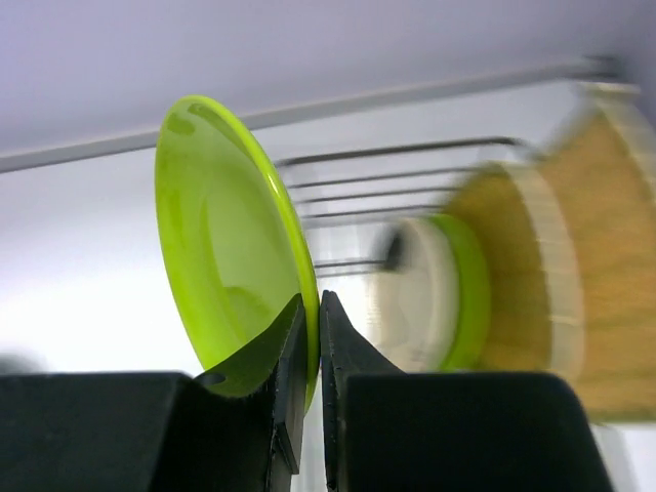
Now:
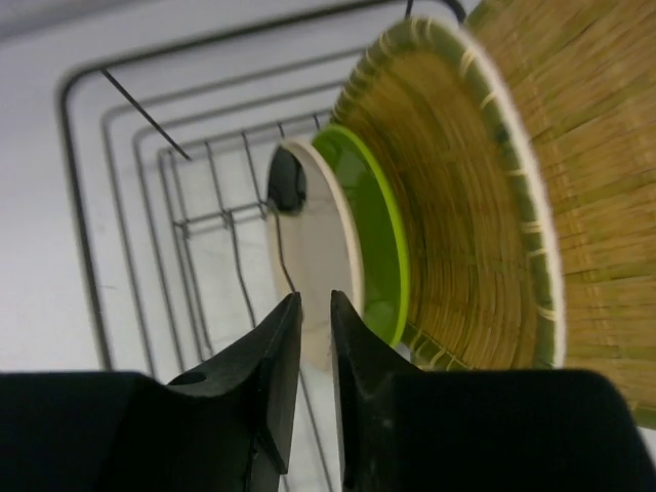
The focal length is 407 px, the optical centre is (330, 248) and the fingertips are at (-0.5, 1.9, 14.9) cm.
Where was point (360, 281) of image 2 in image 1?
[438, 322]
